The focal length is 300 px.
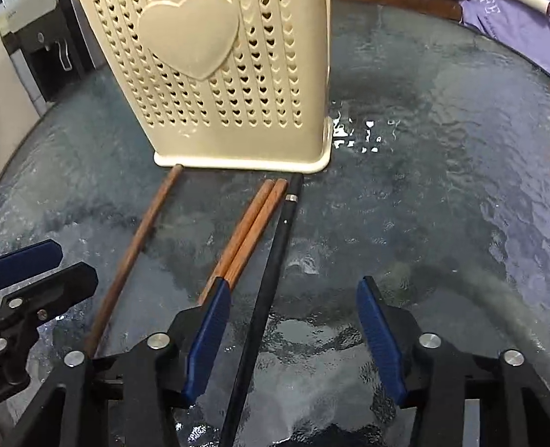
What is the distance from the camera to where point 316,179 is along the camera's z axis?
0.625 feet

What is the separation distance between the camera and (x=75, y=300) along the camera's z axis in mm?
120

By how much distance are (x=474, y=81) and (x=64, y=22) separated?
0.908 metres

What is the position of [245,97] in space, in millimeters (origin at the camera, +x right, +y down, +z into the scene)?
(-17, -69, 156)

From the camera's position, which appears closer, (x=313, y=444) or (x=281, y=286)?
(x=313, y=444)

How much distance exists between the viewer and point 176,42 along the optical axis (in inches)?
5.07

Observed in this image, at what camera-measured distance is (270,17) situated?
4.40 inches

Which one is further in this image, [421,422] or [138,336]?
[138,336]

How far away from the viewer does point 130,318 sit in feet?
0.491

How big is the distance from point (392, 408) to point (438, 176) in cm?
14.6

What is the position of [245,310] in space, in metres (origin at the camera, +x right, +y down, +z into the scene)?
(-0.015, 0.044, 0.147)

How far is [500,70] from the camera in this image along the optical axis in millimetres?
264

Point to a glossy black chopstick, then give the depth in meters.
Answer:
[273, 261], 0.160 meters

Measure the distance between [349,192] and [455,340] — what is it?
0.351 ft

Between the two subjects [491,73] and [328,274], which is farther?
[491,73]

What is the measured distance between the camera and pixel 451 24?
1.206 ft

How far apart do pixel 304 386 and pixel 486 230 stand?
0.448 feet

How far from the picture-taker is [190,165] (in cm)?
21.0
